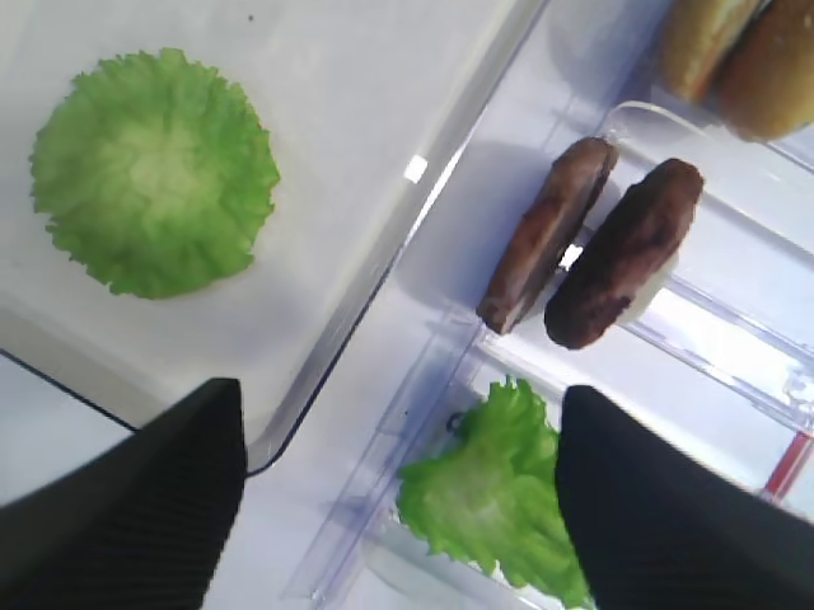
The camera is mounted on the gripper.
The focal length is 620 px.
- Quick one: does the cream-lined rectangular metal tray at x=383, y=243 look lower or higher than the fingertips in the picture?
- higher
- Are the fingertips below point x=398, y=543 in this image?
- no
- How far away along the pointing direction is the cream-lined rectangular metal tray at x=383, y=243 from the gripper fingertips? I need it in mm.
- ~195 mm
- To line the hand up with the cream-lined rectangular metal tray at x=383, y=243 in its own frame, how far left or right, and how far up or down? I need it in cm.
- 1.2 cm to the left, then 2.7 cm down
